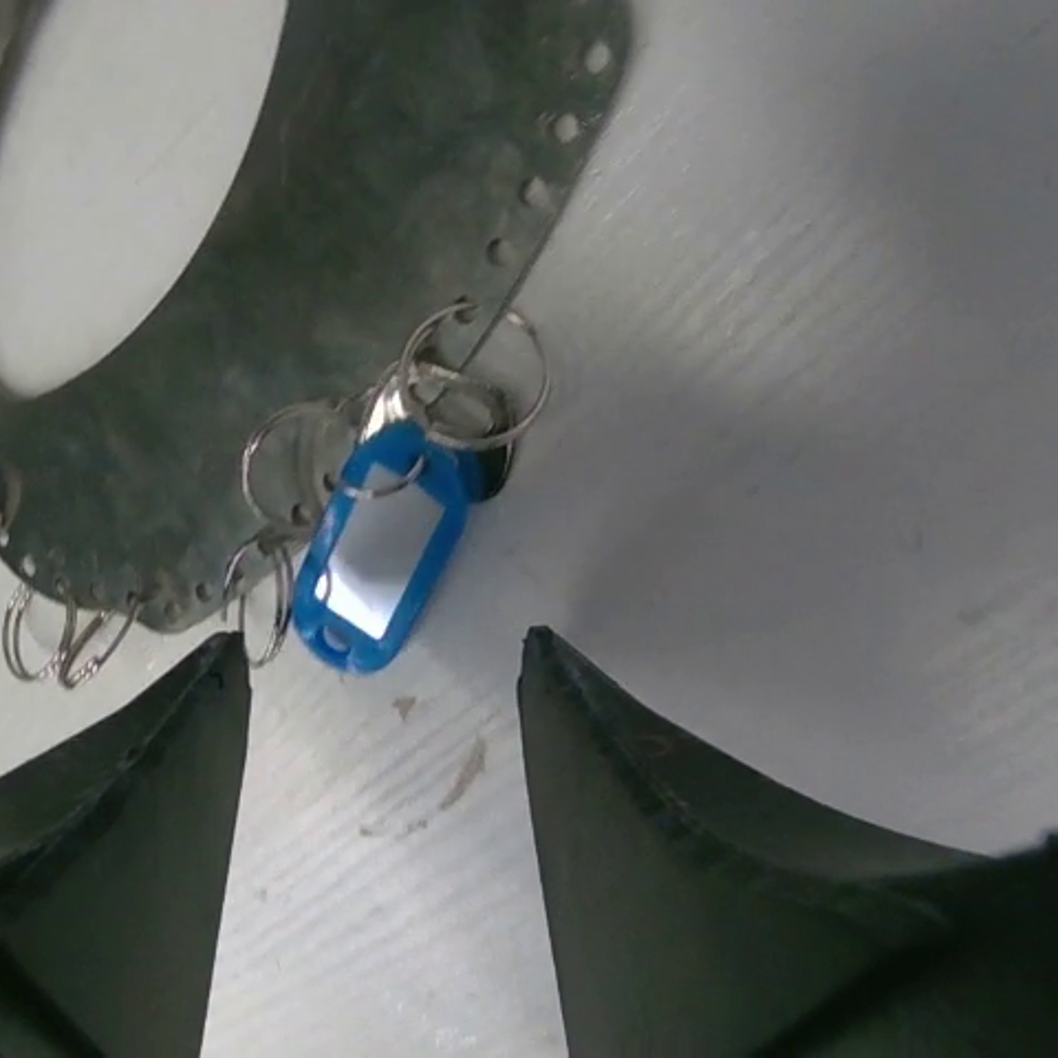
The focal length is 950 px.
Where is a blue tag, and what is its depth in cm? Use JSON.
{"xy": [386, 538], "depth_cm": 15.9}
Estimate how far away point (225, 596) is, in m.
0.187
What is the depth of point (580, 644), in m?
0.156
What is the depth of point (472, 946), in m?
0.181
